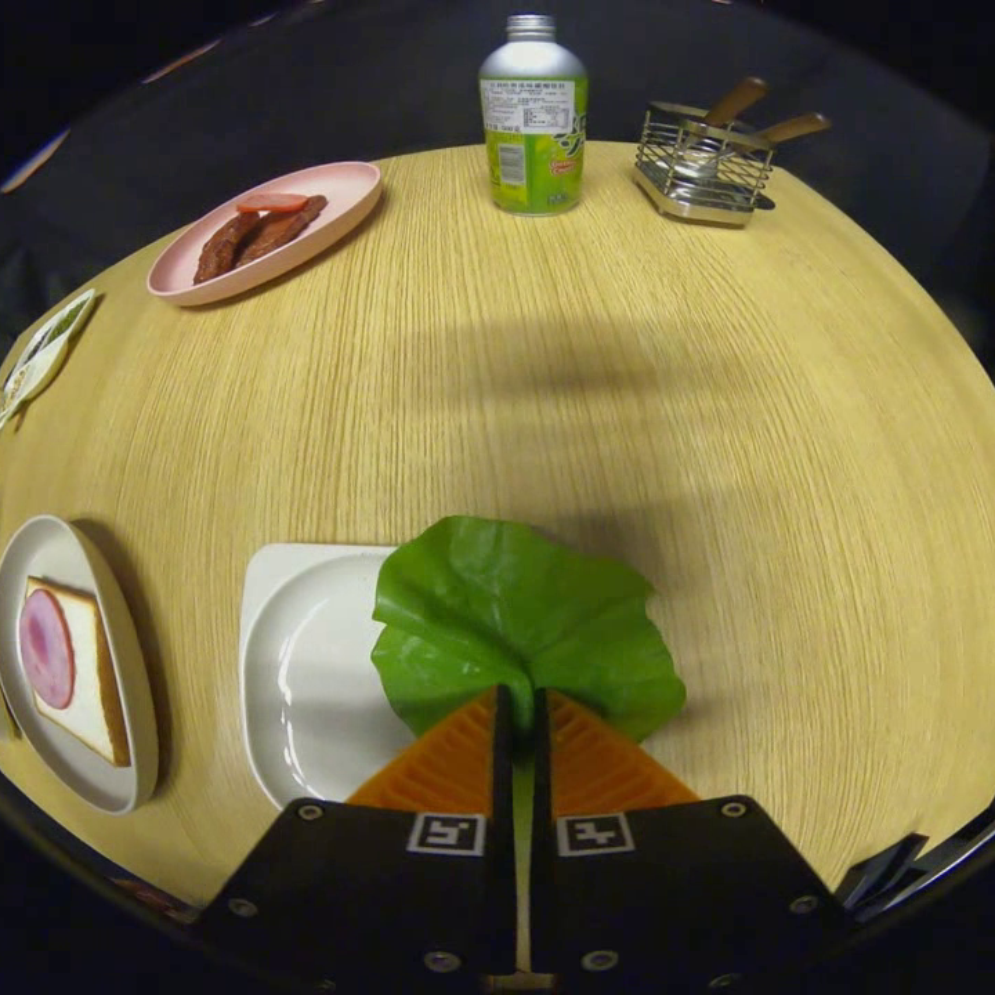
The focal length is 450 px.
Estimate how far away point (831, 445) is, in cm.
17.1
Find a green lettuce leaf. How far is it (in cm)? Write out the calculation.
Location: (516, 612)
Opposite edges: (386, 624), (659, 631)
Size in the image = √((659 − 386)² + (631 − 624)²) = 273 px
Physical size ≈ 9.3 cm
Distance from the camera = focal length × physical size / size in the image = 450 × 9.3 / 273 = 15.3 cm
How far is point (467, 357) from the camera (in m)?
0.194
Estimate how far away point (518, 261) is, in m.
0.214
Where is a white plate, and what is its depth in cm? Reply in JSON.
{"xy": [325, 734], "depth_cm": 14.5}
